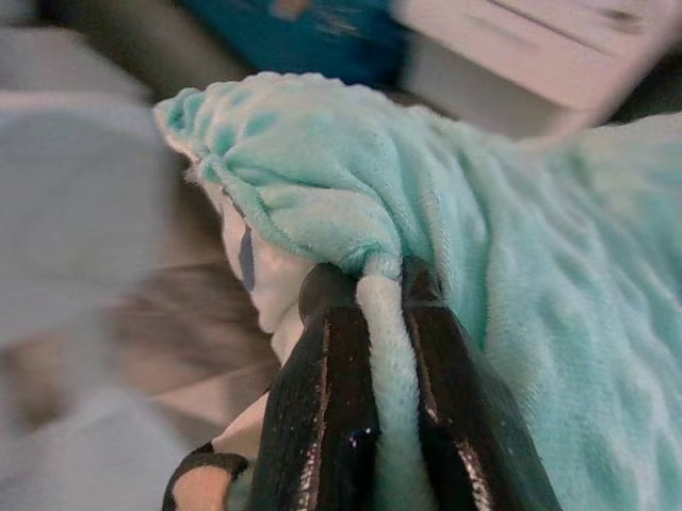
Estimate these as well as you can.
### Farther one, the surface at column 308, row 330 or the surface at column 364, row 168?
The surface at column 364, row 168.

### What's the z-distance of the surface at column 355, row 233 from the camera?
3.6in.

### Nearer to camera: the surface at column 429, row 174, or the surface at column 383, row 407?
The surface at column 383, row 407.

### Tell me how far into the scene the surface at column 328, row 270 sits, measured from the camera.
3.7in.

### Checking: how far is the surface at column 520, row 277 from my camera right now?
4.1in.

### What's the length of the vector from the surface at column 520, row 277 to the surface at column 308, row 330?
2.3in.

